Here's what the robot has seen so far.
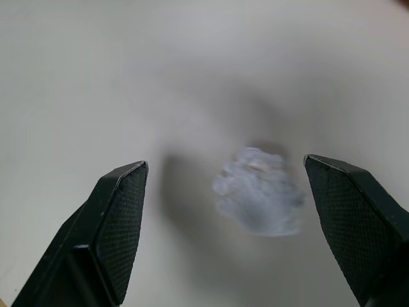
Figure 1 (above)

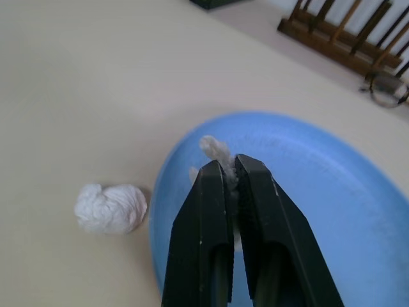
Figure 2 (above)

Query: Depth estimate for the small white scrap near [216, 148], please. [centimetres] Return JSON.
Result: {"answer_cm": 10.0}
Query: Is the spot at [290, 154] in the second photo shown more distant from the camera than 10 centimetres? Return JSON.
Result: {"answer": true}
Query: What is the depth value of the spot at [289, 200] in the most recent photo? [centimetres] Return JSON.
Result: {"answer_cm": 6.9}
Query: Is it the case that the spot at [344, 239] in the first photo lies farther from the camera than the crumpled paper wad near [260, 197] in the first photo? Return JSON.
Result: {"answer": false}
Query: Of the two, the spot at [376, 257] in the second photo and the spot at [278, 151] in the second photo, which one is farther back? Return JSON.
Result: {"answer": "spot at [278, 151] in the second photo"}
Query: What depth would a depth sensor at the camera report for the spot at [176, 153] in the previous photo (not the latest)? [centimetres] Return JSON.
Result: {"answer_cm": 12.8}
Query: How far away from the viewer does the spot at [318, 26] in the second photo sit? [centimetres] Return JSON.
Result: {"answer_cm": 45.5}
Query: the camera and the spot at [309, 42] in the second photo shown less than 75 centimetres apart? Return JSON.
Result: {"answer": true}
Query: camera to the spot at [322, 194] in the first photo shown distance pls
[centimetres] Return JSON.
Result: {"answer_cm": 8.6}
